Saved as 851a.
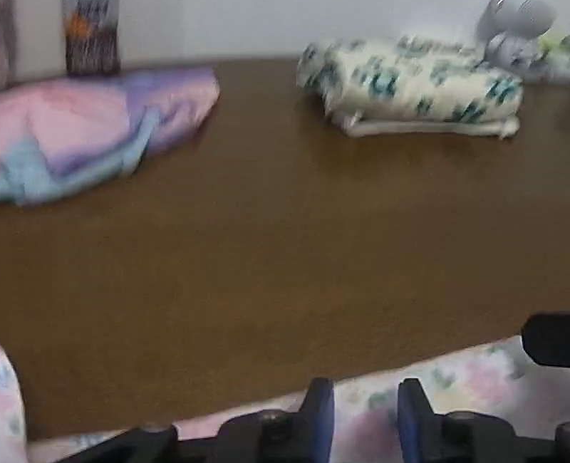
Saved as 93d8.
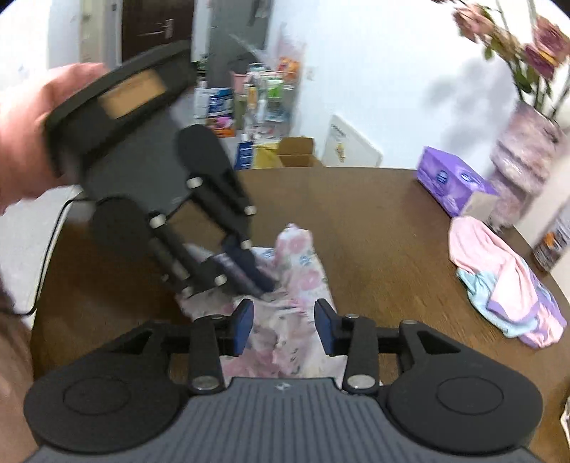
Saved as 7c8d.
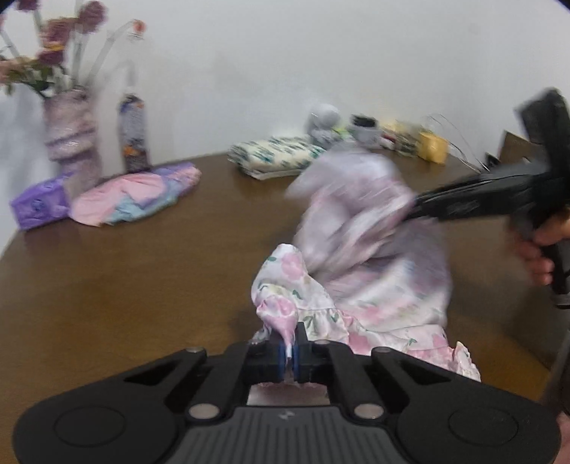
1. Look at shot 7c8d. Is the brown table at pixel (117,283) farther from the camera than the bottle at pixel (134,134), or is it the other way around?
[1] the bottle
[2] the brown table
1
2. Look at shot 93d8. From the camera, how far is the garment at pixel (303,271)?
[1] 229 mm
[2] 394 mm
1
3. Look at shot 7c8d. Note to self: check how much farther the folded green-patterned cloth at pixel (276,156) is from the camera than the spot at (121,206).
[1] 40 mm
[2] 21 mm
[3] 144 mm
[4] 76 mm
3
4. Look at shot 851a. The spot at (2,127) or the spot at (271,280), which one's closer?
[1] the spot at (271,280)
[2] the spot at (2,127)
1
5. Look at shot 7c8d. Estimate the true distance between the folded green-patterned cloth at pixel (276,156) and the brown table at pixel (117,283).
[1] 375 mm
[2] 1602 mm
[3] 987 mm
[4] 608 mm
1
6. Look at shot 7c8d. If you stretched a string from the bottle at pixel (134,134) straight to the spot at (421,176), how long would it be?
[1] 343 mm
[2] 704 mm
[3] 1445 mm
2
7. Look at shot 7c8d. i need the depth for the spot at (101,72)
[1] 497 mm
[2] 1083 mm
1
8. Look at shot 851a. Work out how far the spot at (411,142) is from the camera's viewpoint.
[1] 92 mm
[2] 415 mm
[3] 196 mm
2
